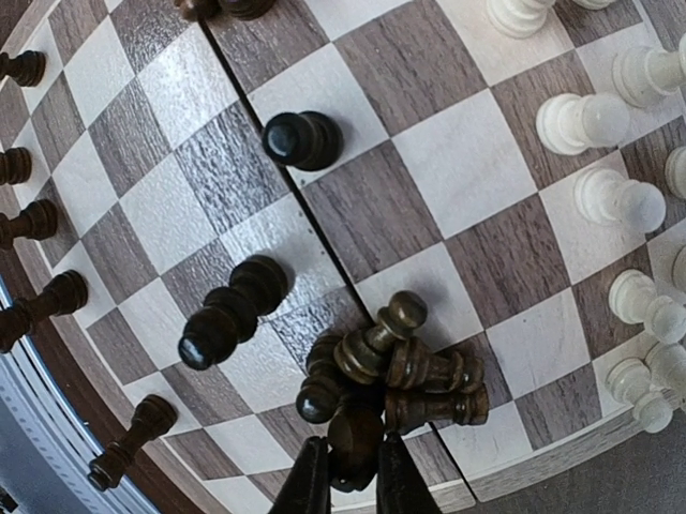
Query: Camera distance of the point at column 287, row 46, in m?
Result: About 0.087 m from the camera.
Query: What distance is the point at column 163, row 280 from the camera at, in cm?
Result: Around 11.4 cm.
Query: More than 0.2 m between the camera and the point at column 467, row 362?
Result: no
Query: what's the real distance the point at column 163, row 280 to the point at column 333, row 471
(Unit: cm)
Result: 8.3 cm
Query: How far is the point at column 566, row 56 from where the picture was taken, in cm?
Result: Close to 7.6 cm.
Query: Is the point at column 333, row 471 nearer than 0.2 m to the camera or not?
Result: yes
